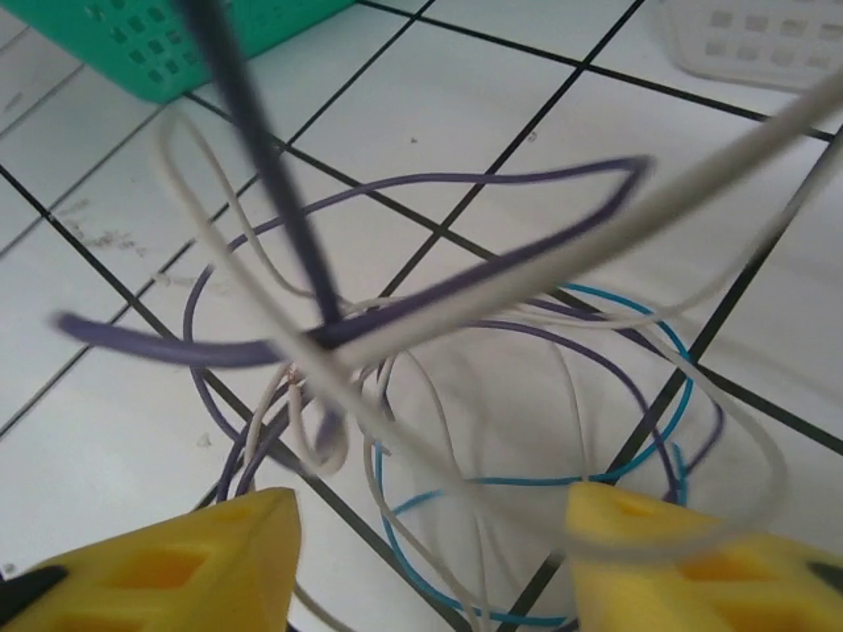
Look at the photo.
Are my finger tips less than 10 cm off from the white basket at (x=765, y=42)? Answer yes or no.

No

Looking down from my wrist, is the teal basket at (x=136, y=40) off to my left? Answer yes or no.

Yes

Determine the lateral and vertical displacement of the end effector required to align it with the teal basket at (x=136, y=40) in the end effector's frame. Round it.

Left 14 cm; up 8 cm

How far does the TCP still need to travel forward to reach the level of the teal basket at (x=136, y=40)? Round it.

~22 cm

